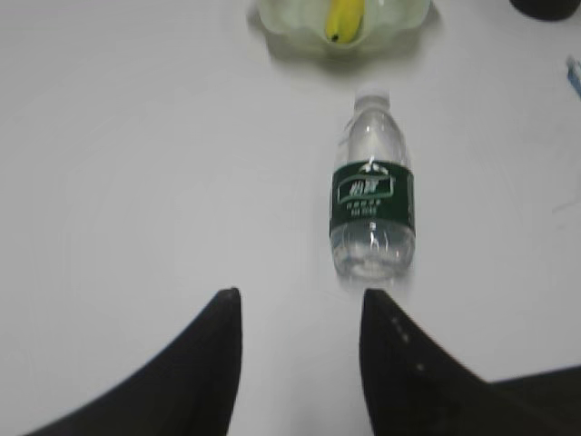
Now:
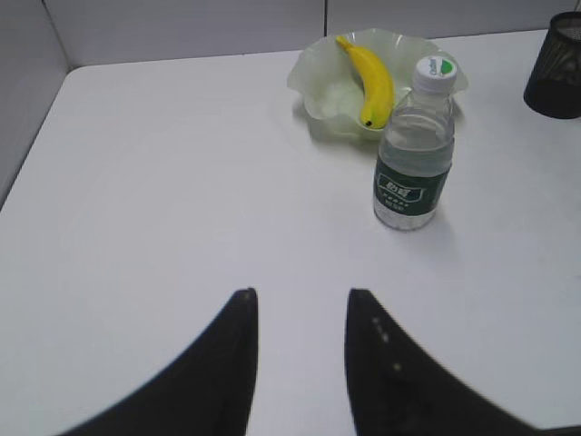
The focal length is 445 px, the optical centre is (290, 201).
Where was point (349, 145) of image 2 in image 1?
[314, 62]
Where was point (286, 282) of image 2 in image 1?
[249, 229]
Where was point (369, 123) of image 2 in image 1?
[335, 38]
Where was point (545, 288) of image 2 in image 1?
[519, 220]
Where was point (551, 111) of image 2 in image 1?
[536, 11]
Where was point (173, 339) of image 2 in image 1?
[130, 300]
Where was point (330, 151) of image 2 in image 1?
[293, 70]
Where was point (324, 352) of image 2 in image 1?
[292, 304]
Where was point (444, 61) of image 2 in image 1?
out of view
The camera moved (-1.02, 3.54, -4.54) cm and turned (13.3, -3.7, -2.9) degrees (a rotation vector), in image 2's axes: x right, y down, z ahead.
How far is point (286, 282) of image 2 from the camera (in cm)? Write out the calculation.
In image 1: (249, 229)
Lens distortion: small
With the camera's turn undone = (249, 229) rotated by (-13.3, 3.7, 2.9) degrees = (273, 334)
Shift in y = 334 - 282 = 52 px
Pixels from centre = 334 - 201 = 133 px
Depth = (focal length · move down - pixels from centre · move ahead) / shift = (445 · 3.54 - 133 · (-4.54)) / 52 = (1575.3 - (-603.82)) / 52 = 2179.12 / 52 = 41.9 cm
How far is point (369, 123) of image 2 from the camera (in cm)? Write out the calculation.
In image 1: (335, 38)
Lens distortion: small
With the camera's turn undone = (335, 38) rotated by (-13.3, 3.7, 2.9) degrees = (366, 150)
Shift in y = 150 - 123 = 27 px
Pixels from centre = 150 - 201 = -51 px
Depth = (focal length · move down - pixels from centre · move ahead) / shift = (445 · 3.54 - (-51) · (-4.54)) / 27 = (1575.3 - 231.54) / 27 = 1343.76 / 27 = 49.8 cm
